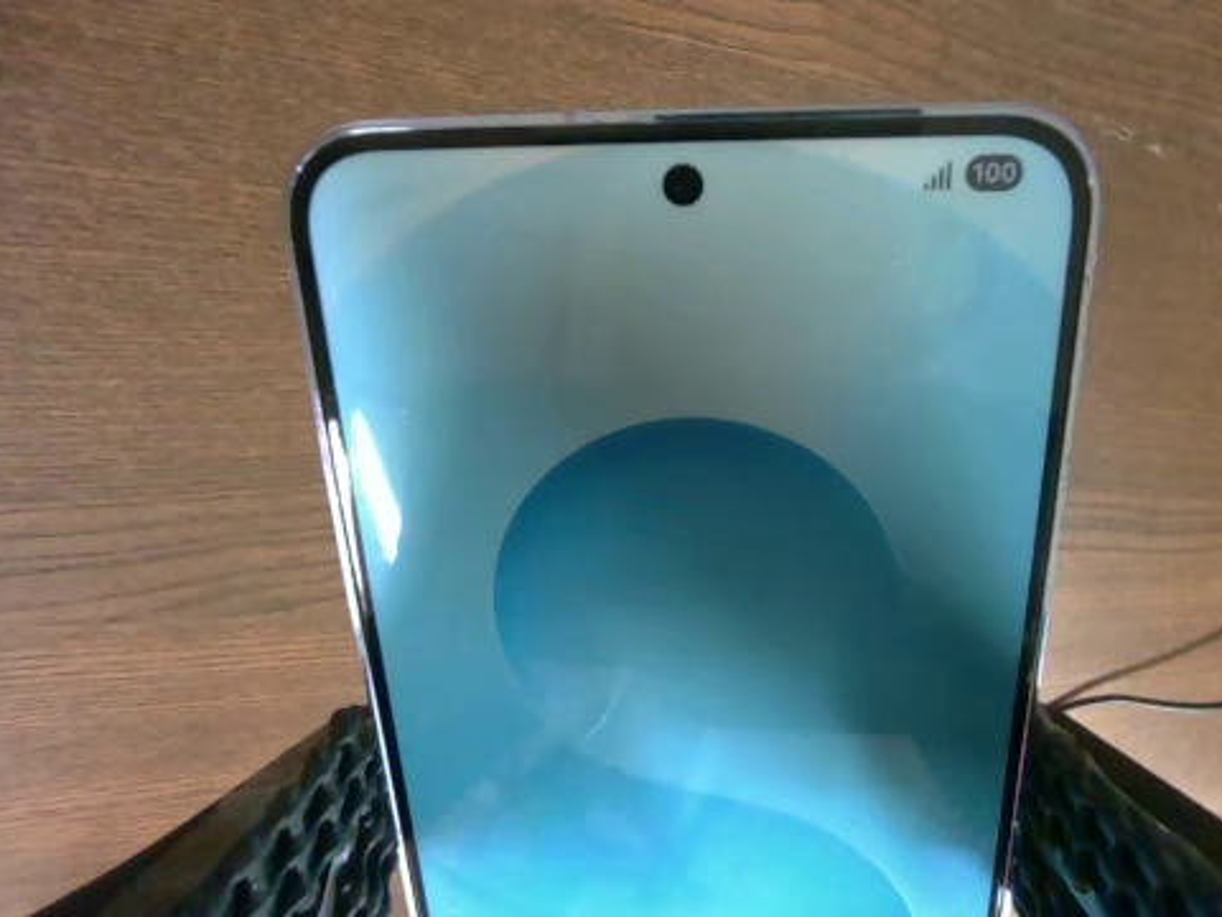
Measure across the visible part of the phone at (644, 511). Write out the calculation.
Actual span ~ 7.1 cm
Endpoints: (334, 511), (1055, 511)
Apparent span = 1055 - 334 = 721 px
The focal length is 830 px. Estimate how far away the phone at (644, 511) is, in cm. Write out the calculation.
Distance = focal length * actual span / apparent span = 830 * 7.1 / 721 = 8.2 cm
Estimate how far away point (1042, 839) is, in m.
0.086
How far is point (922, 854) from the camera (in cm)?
9.3
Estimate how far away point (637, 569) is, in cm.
8.3
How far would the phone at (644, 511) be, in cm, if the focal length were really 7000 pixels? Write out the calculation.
Distance = focal length * actual span / apparent span = 7000 * 7.1 / 721 = 68.9 cm
